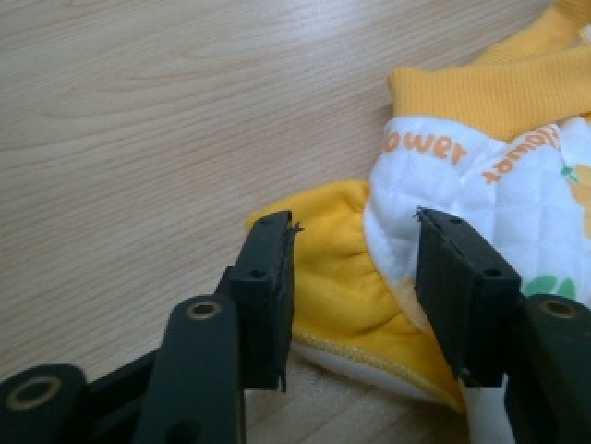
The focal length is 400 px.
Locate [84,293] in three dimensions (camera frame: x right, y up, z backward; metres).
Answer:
(-0.058, -0.020, -0.113)

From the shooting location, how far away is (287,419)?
9.9 cm

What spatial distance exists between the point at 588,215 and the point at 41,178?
0.151 meters

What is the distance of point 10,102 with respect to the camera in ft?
0.464

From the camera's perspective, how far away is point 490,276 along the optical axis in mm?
65

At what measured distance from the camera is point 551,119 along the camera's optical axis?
4.60 inches

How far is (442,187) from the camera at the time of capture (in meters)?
0.093

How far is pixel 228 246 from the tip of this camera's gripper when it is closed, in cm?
3.6

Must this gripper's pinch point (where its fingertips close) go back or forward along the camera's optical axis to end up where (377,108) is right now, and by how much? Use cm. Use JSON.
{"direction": "forward", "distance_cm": 2.8}

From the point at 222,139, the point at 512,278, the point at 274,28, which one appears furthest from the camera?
the point at 274,28

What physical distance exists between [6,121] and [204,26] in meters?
0.077

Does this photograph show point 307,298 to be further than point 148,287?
No

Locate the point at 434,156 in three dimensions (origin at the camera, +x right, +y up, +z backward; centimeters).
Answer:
(3.4, 1.6, -9.5)

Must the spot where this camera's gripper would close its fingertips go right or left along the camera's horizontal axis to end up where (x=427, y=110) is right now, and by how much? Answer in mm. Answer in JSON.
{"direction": "right", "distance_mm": 18}

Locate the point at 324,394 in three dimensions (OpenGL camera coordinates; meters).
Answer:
(0.007, -0.044, -0.101)

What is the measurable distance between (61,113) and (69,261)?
5.5 cm

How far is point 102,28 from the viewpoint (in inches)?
6.18

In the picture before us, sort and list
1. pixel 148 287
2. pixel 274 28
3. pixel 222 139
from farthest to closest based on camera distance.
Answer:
pixel 274 28 > pixel 222 139 > pixel 148 287

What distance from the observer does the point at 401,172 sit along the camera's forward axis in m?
0.095

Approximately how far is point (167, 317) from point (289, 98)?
3.27 inches

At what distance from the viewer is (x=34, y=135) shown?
0.444ft

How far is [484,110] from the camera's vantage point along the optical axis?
0.340ft

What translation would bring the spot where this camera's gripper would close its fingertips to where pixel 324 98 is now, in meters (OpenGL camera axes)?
(-0.006, 0.050, -0.030)

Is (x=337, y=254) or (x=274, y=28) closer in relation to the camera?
(x=337, y=254)

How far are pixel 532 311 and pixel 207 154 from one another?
0.338 feet

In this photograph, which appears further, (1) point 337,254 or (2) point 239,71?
(2) point 239,71
